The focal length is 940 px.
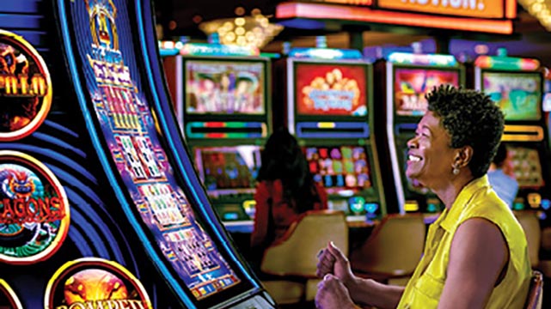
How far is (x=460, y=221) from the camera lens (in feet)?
6.26

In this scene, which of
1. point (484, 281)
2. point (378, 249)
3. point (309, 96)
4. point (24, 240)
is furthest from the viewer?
point (309, 96)

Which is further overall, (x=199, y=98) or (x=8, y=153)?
(x=199, y=98)

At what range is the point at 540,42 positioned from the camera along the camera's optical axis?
573 inches

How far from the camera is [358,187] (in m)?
6.57

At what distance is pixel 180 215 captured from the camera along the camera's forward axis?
118 inches

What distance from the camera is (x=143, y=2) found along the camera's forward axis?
315cm

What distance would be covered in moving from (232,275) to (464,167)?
51.6 inches

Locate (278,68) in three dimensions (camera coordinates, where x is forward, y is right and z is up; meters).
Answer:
(6.43, 0.02, 0.59)

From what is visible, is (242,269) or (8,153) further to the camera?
(242,269)

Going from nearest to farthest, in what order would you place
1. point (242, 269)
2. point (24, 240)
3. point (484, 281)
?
point (484, 281)
point (24, 240)
point (242, 269)

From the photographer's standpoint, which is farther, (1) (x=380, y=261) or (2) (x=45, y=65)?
(1) (x=380, y=261)

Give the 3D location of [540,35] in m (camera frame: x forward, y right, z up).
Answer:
(12.88, 3.62, 1.63)

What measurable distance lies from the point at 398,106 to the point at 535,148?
4.24ft

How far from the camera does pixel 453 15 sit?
7.37m

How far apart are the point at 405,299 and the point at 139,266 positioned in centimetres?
92

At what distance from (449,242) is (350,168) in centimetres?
466

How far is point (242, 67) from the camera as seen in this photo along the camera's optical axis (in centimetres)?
623

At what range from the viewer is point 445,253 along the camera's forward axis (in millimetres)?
1935

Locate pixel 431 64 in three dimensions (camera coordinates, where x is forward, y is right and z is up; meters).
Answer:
(7.01, 1.16, 0.67)

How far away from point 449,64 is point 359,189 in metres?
1.30

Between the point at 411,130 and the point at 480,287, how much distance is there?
16.7ft

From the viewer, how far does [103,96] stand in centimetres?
281
